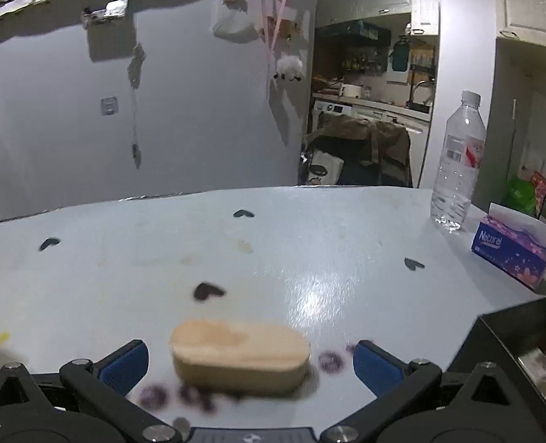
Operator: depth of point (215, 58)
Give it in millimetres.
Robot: 898 millimetres.
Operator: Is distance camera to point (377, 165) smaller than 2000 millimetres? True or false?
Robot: True.
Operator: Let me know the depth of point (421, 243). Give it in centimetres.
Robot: 38.9 centimetres.
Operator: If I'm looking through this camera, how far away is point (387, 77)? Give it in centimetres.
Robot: 264.0 centimetres.
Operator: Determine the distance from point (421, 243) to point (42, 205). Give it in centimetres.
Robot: 109.0 centimetres.
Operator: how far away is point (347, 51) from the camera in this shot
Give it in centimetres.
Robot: 306.9 centimetres.
